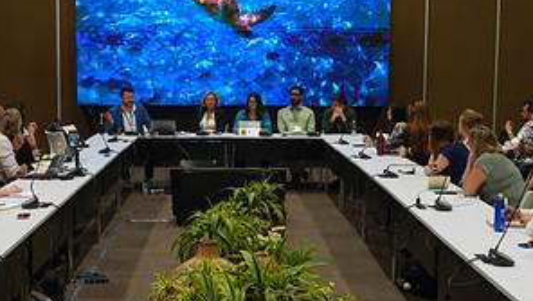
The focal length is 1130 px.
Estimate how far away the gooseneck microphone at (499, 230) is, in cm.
492.2
